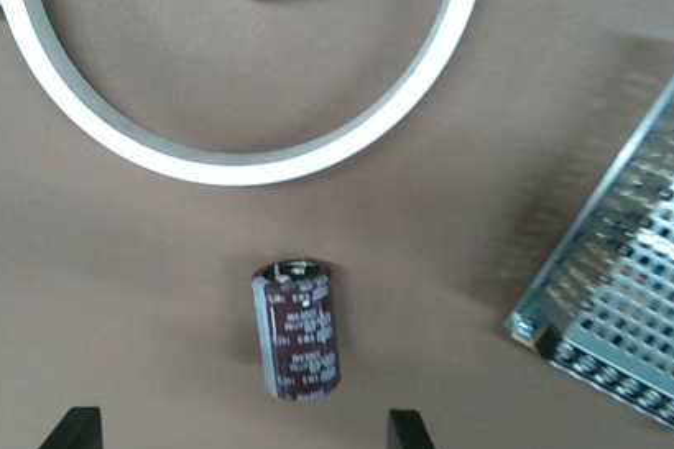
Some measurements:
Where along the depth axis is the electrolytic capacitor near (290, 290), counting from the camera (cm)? Looks like 22.9cm.
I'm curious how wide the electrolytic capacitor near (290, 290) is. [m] Close to 0.028m.
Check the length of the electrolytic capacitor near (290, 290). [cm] I'd say 5.1cm.
